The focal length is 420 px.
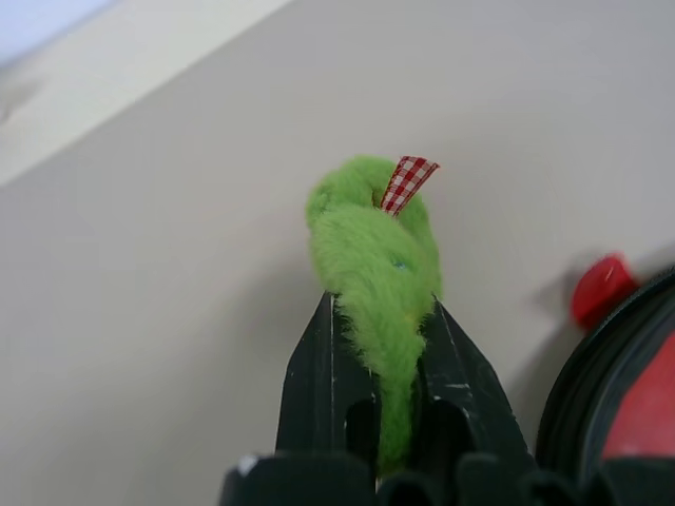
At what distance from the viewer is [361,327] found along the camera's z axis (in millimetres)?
68

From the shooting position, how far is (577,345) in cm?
14.2

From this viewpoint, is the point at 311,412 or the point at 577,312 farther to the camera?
the point at 577,312

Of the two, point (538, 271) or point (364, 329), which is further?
point (538, 271)

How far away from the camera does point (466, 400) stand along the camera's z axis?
6.1 centimetres

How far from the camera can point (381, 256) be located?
0.250 ft

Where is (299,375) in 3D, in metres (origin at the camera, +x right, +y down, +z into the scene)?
(-0.006, 0.019, 0.065)

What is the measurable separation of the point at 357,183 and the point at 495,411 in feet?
0.20

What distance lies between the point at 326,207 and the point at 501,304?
90mm

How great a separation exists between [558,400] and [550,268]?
0.05 metres

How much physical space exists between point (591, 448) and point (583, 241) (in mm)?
76

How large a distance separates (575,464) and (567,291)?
60 mm

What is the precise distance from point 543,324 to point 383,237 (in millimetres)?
97

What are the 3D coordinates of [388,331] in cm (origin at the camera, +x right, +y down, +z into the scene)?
(0.8, 1.2, 6.7)

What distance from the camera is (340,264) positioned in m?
0.08

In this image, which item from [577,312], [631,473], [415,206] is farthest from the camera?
[577,312]

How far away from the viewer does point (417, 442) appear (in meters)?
0.07

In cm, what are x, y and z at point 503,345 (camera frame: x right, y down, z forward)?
(5.8, 3.2, 14.6)

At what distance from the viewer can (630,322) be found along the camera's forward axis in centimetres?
12.9

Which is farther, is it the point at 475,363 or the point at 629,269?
the point at 629,269

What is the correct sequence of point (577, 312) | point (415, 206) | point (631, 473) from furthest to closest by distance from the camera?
point (577, 312) > point (415, 206) > point (631, 473)

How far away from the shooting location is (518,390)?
139 mm

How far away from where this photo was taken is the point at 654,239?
0.499 ft
